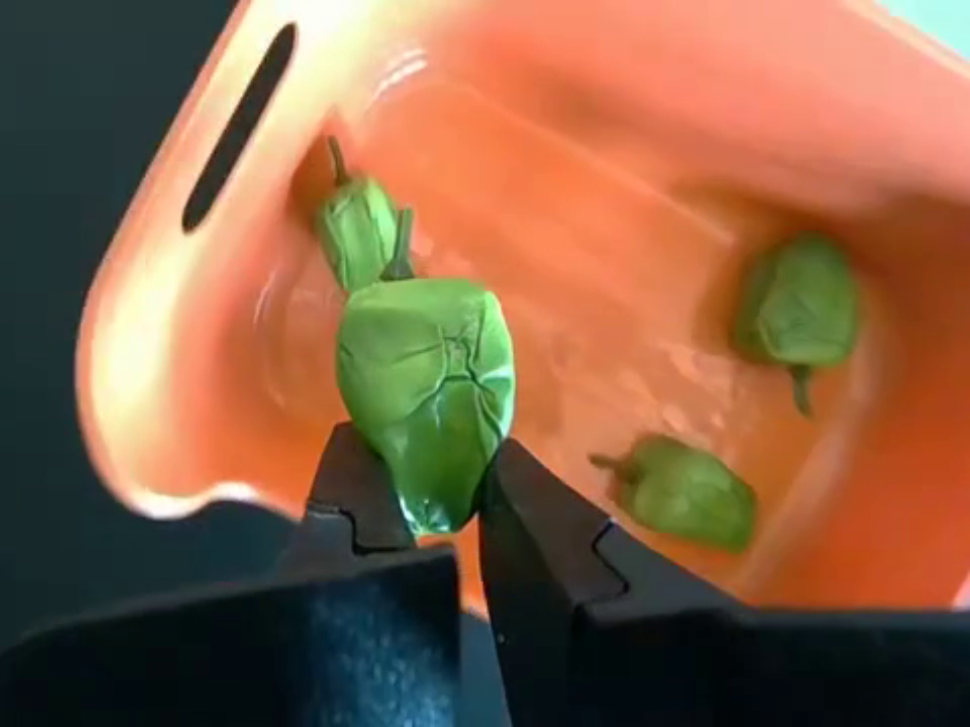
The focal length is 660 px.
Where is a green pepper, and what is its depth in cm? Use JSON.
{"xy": [797, 316], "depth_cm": 19.8}
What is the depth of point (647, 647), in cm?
4.8
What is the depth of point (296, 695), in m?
0.043
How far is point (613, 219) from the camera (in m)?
0.208
